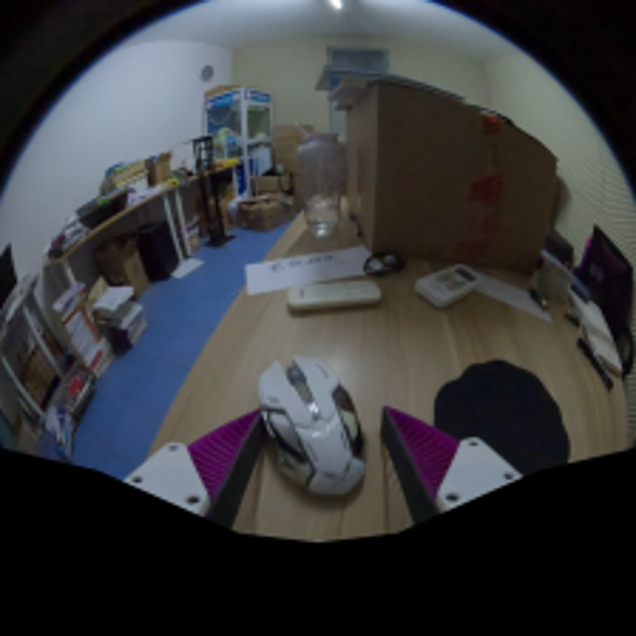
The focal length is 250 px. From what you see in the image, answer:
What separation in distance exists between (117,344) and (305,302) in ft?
5.349

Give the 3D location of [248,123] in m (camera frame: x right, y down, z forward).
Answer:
(-0.971, -2.687, 2.538)

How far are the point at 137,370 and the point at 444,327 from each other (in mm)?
1461

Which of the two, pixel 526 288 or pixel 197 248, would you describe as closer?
pixel 526 288

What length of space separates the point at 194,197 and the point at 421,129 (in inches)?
108.18

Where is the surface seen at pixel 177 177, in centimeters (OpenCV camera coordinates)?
(-132.2, -131.1, 176.5)

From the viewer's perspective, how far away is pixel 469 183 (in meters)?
0.304

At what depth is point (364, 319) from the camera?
0.297m

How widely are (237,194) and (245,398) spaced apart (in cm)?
312.6

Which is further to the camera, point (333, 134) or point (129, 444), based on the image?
point (129, 444)

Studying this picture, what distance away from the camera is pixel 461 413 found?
0.189 meters

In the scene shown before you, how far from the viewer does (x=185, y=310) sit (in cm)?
149.2

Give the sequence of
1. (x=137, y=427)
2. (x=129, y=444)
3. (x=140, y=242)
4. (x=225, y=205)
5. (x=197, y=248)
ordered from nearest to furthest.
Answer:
(x=129, y=444) < (x=137, y=427) < (x=140, y=242) < (x=197, y=248) < (x=225, y=205)

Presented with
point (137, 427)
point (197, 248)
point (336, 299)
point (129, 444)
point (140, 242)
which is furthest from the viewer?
point (197, 248)

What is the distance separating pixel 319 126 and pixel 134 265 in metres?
3.052

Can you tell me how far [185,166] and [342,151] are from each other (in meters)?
2.937

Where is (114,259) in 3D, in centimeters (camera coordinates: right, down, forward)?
(-156.1, -44.1, 137.1)

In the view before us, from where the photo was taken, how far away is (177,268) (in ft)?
6.447

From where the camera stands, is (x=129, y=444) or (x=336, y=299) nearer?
(x=336, y=299)

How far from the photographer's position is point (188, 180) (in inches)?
72.12

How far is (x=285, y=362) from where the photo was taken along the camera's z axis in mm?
250

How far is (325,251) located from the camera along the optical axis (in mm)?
439

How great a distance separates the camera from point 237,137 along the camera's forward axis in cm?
241.7
